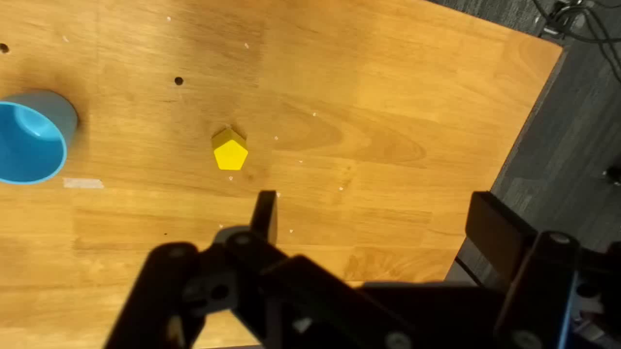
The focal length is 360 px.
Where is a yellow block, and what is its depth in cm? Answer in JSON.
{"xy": [227, 141], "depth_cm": 42.4}
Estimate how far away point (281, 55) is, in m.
0.426
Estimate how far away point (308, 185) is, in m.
0.517
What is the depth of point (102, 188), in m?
0.442
